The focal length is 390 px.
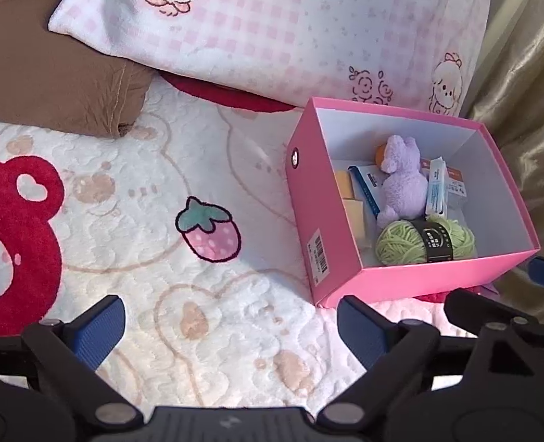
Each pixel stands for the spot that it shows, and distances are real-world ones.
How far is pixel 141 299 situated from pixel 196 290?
5.5cm

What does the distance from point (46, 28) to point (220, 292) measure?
0.353m

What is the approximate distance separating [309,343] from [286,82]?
0.327 meters

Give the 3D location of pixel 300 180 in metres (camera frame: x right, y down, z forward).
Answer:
(0.033, -0.046, 0.439)

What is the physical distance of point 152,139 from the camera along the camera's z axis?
0.443 m

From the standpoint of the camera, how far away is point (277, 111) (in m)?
0.519

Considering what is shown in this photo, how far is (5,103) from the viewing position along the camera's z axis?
1.199 feet

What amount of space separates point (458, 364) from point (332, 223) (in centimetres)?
27.5

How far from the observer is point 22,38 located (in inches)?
13.36

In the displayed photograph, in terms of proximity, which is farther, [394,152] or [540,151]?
[540,151]

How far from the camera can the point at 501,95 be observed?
0.683 meters

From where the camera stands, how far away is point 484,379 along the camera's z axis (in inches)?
2.67

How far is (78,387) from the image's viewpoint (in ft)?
0.211

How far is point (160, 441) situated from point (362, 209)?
41.9cm

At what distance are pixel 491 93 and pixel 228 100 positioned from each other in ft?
1.864

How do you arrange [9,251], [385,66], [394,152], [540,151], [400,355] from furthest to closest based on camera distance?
[540,151], [385,66], [394,152], [9,251], [400,355]

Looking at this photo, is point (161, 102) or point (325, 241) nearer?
point (325, 241)

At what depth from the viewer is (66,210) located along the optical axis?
37.0cm

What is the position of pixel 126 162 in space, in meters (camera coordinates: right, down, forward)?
(-0.165, -0.067, 0.418)

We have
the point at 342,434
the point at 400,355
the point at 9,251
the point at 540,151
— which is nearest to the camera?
the point at 342,434

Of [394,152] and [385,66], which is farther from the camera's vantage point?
[385,66]

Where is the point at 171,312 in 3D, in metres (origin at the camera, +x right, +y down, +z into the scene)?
(-0.095, 0.088, 0.354)

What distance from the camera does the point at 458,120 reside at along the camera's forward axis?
48.1 centimetres
